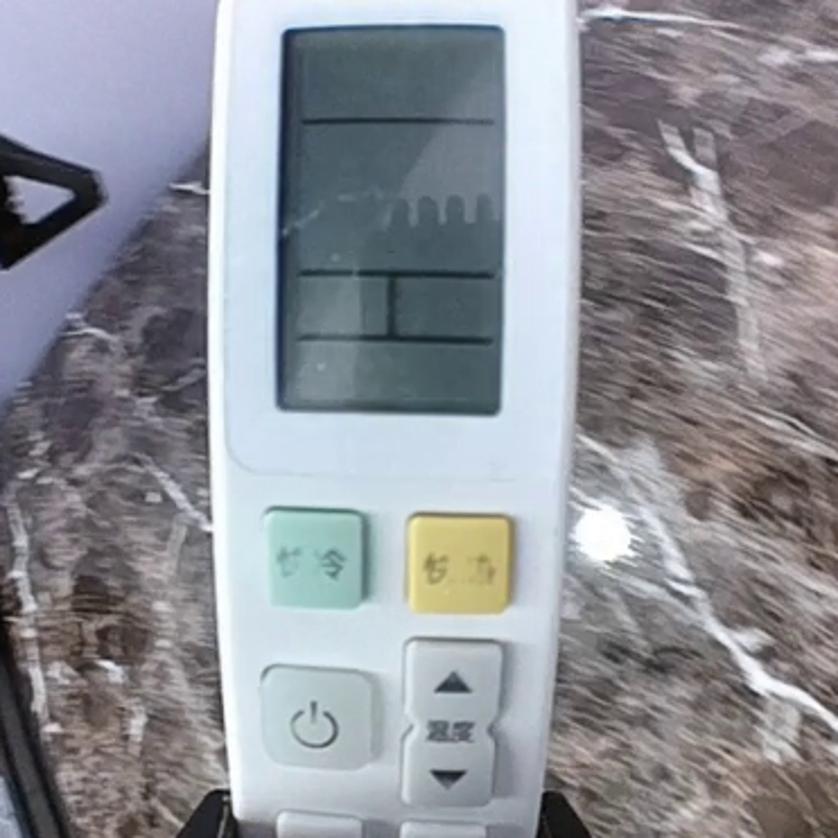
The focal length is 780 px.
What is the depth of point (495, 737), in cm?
7.4
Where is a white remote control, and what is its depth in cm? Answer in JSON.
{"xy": [396, 184], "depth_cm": 6.7}
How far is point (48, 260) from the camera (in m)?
0.707
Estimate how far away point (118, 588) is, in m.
0.479
